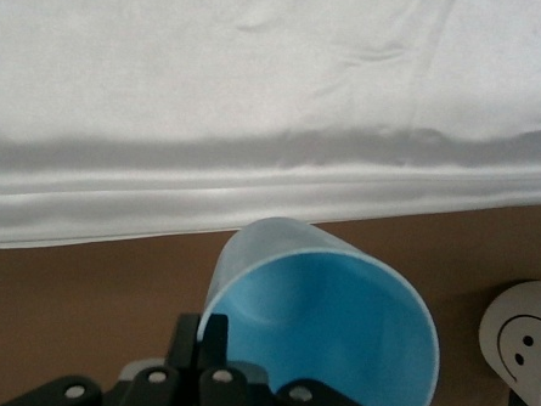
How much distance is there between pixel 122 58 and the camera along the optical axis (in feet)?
1.055

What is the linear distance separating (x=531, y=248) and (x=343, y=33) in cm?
22.7

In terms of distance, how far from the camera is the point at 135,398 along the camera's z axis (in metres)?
0.109

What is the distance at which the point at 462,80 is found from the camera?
34.9 cm

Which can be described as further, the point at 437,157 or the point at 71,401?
the point at 437,157

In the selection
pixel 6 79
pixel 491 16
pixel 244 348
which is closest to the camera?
pixel 244 348

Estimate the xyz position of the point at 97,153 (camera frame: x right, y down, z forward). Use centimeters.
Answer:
(-12.5, -3.6, 33.1)

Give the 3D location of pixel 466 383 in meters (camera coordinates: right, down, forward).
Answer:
(0.162, 0.150, 0.415)

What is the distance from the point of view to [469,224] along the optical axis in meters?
0.381

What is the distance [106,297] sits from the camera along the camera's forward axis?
0.365 metres

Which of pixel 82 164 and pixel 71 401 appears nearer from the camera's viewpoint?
pixel 71 401

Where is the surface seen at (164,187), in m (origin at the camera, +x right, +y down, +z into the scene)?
(-0.078, -0.011, 0.342)

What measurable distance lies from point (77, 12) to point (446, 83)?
0.269 meters

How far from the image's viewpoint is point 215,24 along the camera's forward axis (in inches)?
12.75

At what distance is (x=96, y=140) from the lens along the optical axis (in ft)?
1.081

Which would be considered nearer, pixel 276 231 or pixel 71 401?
pixel 71 401

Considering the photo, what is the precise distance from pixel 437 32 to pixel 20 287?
0.367m

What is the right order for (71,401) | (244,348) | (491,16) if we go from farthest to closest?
(491,16), (244,348), (71,401)

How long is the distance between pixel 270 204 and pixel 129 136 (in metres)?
0.115

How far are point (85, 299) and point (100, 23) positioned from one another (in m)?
0.209

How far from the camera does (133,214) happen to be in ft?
1.132

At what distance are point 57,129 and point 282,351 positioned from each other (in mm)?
227

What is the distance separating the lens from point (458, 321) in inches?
15.76
